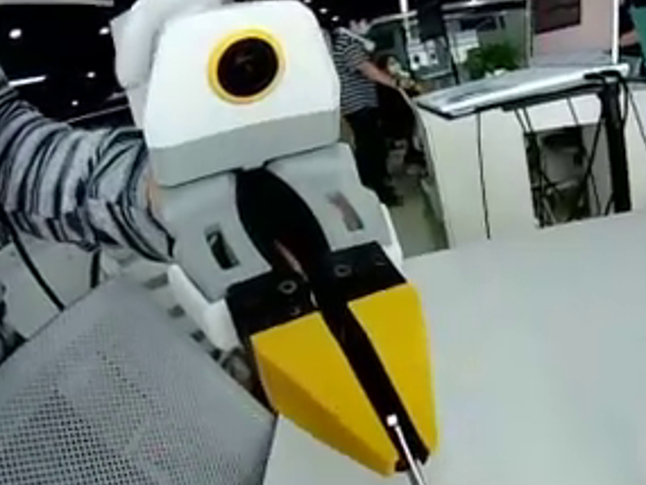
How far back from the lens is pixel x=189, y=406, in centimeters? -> Approximately 30.0 cm.
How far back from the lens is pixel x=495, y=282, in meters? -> Approximately 0.437 m.
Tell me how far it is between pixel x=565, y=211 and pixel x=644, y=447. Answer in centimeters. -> Approximately 244.5 cm.
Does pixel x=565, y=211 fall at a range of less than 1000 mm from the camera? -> No.
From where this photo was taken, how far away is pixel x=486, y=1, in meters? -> Approximately 4.482 m.
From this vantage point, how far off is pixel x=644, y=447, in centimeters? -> Approximately 20.1 cm.
